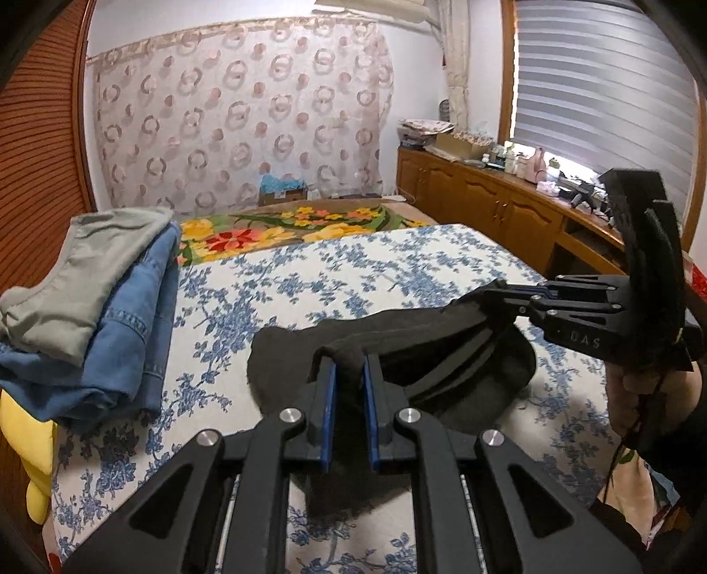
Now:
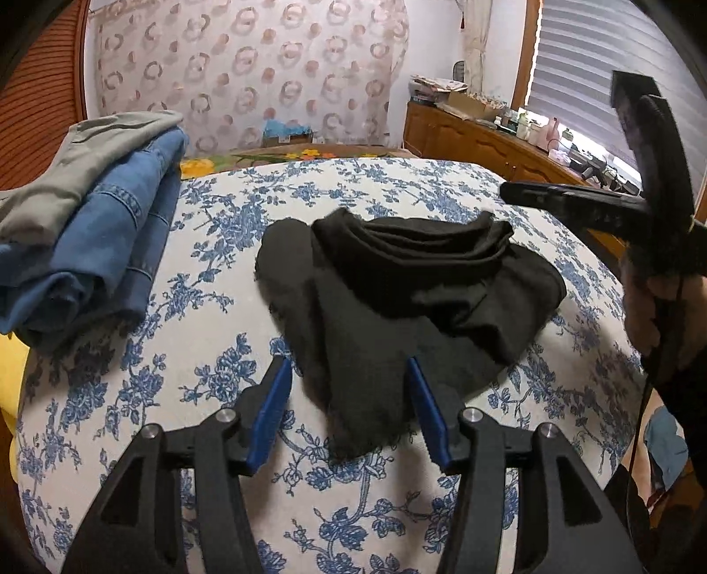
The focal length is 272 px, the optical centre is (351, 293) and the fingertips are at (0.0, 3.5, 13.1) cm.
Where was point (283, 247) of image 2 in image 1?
[267, 359]
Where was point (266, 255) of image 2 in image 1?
[254, 364]
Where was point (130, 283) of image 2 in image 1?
[145, 385]
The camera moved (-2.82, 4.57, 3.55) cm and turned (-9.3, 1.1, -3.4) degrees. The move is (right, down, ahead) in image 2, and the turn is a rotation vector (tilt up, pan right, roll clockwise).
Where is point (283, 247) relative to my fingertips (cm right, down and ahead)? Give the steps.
In image 1: (267, 359)
Lens distortion: too large to triangulate
Estimated depth ~ 17.8 cm
Right of the camera ~ -4.6 cm
Down from the camera ~ -3.1 cm
From the fingertips = (right, down, depth) - fingertips = (-4.6, -3.1, 17.8) - (0.0, 3.5, 13.1) = (-4.6, -6.6, 4.7) cm
Would the fingertips close on that exact spot? no
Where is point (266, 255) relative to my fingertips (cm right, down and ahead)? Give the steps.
In image 1: (254, 364)
Lens distortion: too large to triangulate
Estimated depth ~ 17.6 cm
Right of the camera ~ -5.7 cm
Down from the camera ~ -2.5 cm
From the fingertips = (right, down, depth) - fingertips = (-5.7, -2.5, 17.6) - (0.0, 3.5, 13.1) = (-5.7, -6.0, 4.5) cm
Would the fingertips close on that exact spot? no
